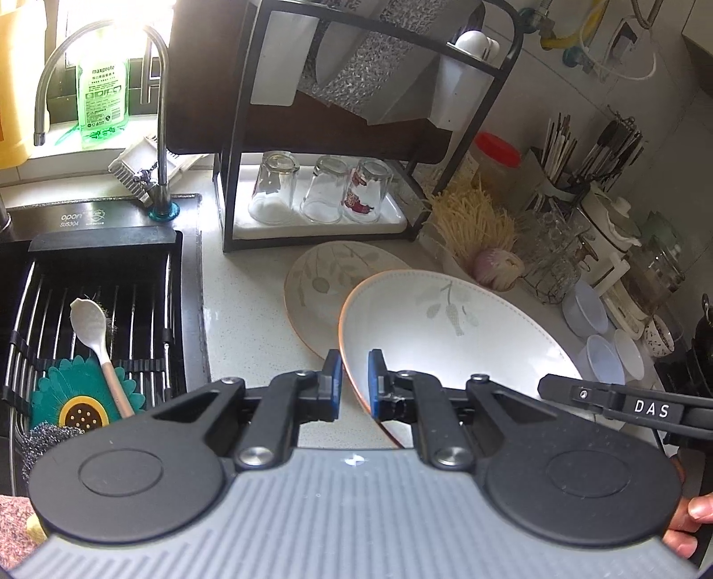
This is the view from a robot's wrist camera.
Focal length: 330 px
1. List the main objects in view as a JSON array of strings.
["sink", "faucet", "green soap bottle", "spoon", "teal flower-shaped item", "drying rack", "glasses", "plates", "bowls", "utensils", "red-lidded container"]
2. What distance separates pixel (510, 26) from the camera? Reply in plain English.
40.4 cm, roughly.
3. is the camera less than 70 cm away from pixel (132, 279)
True or false?
True
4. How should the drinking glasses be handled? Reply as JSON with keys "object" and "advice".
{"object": "drinking glasses", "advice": "Grip gently around the sides, lift straight up, and avoid knocking them against each other or the rack."}
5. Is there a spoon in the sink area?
Yes, on the rack in the sink.
6. Tell which is farther away: the point at (250, 321) or the leaf plate at (330, 276). Reply in plain English.
I think the leaf plate.
7. Estimate how far pixel (132, 279) lies from the leaf plate at (330, 276) in the physical scene. Reply in plain English.
Around 27.4 cm.
